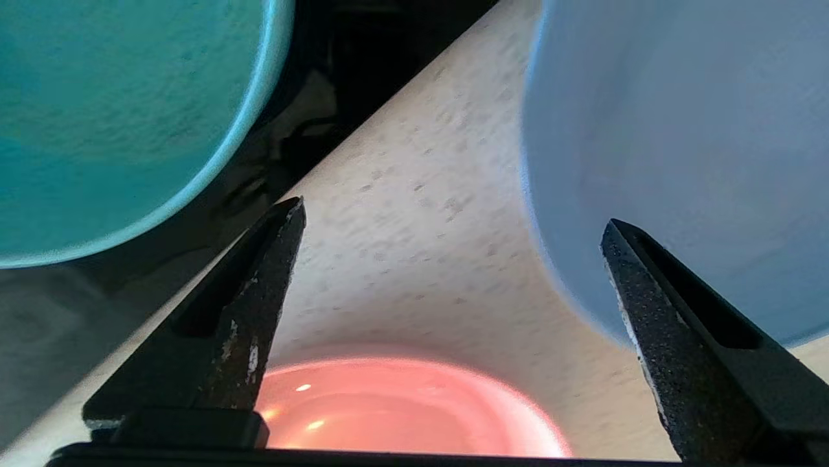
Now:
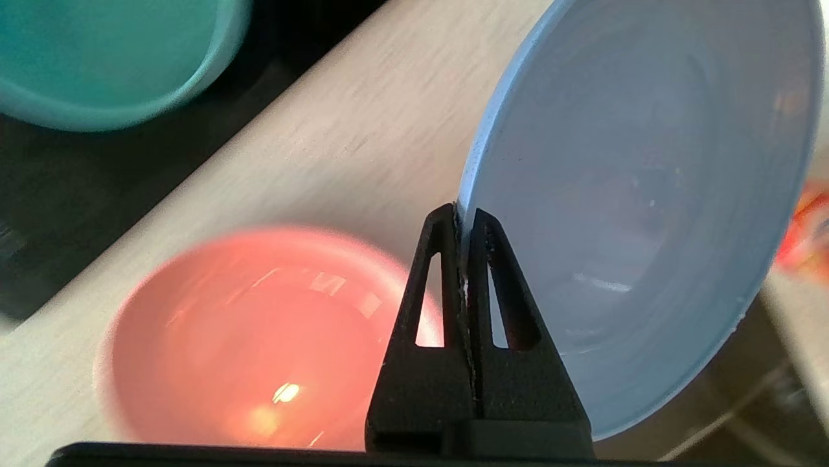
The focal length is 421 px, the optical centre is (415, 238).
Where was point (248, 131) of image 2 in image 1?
[295, 189]
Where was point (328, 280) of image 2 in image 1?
[408, 378]
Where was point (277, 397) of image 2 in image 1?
out of view
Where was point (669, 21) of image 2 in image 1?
out of view
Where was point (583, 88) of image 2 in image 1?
out of view
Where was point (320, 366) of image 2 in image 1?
out of view
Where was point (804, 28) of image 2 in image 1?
out of view
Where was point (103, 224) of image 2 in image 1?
[83, 339]
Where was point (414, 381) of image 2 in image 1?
on the gripper
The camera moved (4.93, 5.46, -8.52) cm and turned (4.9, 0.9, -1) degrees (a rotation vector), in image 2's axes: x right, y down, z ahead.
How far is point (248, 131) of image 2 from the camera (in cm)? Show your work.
In image 1: (295, 189)
Lens distortion: small
Without the rotation = (295, 189) rotated by (-4.9, -0.9, 1) degrees = (289, 223)
Shift in y = 223 - 131 = 92 px
Pixels from centre = 223 - 238 = -15 px
Depth = (focal length * move down - pixels from centre * move ahead) / shift = (421 * 5.46 - (-15) * (-8.52)) / 92 = (2298.66 - 127.8) / 92 = 2170.86 / 92 = 23.6 cm
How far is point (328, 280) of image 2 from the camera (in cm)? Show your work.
In image 1: (408, 378)
Lens distortion: small
Without the rotation = (408, 378) rotated by (-4.9, -0.9, 1) degrees = (398, 419)
Shift in y = 419 - 280 = 139 px
Pixels from centre = 419 - 238 = 181 px
Depth = (focal length * move down - pixels from centre * move ahead) / shift = (421 * 5.46 - 181 * (-8.52)) / 139 = (2298.66 - (-1542.12)) / 139 = 3840.78 / 139 = 27.6 cm
